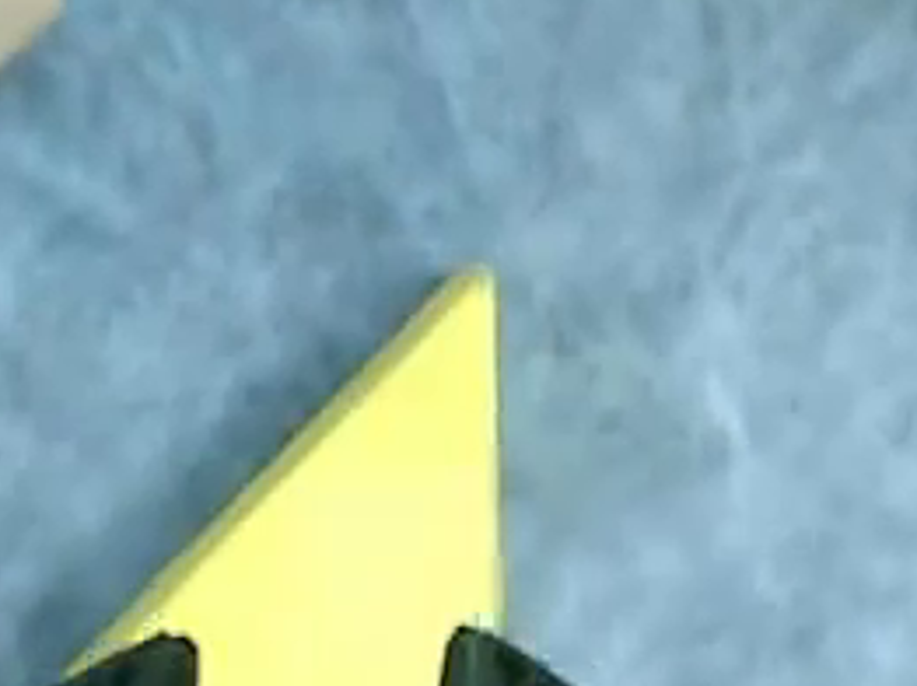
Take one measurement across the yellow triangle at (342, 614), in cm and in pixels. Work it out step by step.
Physical size ~ 3.7 cm
Opposite edges: (120, 619), (497, 612)
Size in pixels = sqrt((497 - 120)**2 + (619 - 612)**2) = 377 px
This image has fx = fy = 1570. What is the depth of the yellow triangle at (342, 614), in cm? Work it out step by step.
Distance = focal length * physical size / size in pixels = 1570 * 3.7 / 377 = 15.4 cm
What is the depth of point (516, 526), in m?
0.16
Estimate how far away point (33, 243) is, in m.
0.15
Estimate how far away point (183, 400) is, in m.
0.15
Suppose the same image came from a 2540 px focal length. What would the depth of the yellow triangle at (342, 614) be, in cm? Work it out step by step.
Distance = focal length * physical size / size in pixels = 2540 * 3.7 / 377 = 24.9 cm
